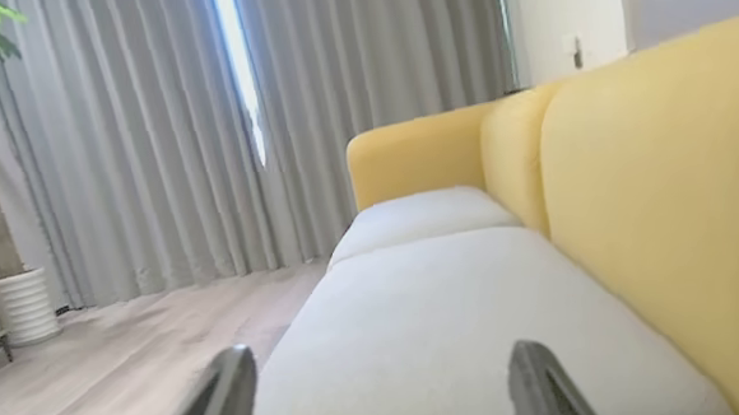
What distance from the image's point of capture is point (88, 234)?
3.848 m

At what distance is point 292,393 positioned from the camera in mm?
727

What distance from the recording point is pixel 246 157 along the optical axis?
3.748 meters

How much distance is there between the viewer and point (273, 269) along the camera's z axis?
3781 mm

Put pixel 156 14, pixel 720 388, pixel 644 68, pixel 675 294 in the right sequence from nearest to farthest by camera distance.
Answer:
1. pixel 720 388
2. pixel 675 294
3. pixel 644 68
4. pixel 156 14

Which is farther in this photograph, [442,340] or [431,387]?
[442,340]

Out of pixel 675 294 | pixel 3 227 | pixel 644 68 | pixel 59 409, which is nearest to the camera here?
pixel 675 294

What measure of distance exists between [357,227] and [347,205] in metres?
1.544

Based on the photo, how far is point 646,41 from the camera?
1.641m

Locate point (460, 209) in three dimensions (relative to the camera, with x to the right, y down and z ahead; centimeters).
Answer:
(28.5, 1.0, 198.9)

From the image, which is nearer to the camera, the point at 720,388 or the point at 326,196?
the point at 720,388

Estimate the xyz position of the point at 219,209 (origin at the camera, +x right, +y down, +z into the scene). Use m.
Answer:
(-0.889, 0.019, 3.791)

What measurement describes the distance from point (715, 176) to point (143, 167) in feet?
11.798

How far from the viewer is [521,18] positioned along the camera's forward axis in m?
3.067

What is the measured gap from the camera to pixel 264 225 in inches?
148.78

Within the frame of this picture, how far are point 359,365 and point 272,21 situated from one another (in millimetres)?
3194

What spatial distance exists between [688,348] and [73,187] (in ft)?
12.458

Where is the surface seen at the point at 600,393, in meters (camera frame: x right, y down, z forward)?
(0.224, 0.179, 0.585)

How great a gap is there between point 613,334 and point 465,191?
5.810ft

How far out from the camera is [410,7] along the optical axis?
11.827 ft

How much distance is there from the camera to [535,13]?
9.086 ft

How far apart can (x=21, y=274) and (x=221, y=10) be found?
5.829 ft

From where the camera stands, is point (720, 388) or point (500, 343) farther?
point (500, 343)
